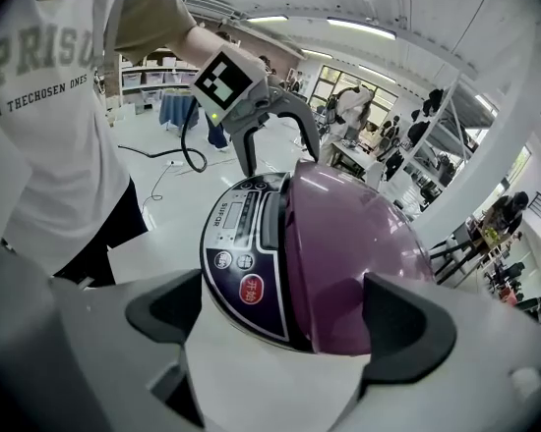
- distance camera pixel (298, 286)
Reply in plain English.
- Roughly 101 mm.
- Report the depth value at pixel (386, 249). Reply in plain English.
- Somewhere near 106 mm.
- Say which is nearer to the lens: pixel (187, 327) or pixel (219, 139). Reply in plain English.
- That would be pixel (187, 327).
